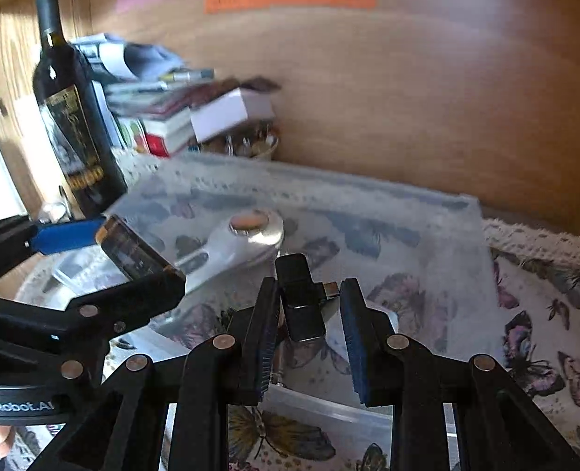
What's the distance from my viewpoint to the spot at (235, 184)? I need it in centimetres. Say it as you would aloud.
Thirty centimetres
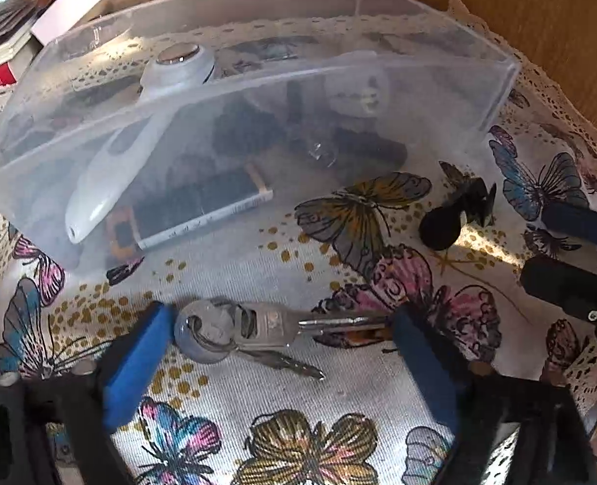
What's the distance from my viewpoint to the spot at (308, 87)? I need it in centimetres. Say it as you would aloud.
Eight centimetres
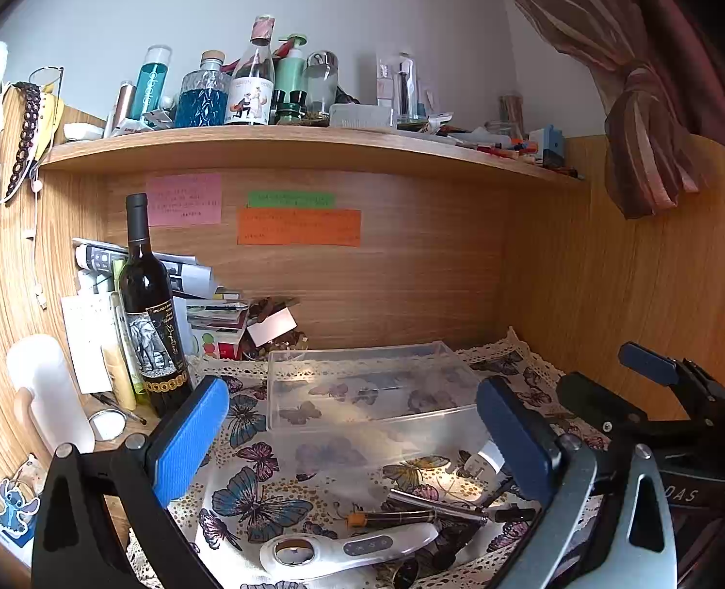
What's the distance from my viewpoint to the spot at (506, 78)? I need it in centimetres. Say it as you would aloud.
Forty-nine centimetres
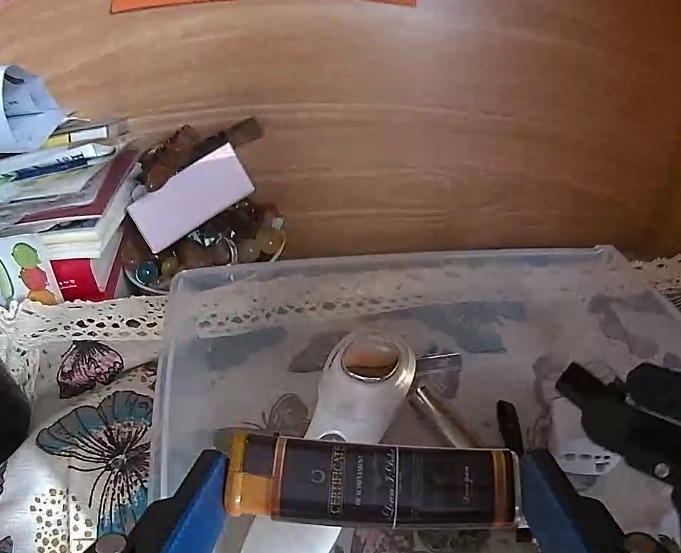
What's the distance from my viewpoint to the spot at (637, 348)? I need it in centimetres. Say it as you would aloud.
Twenty-seven centimetres
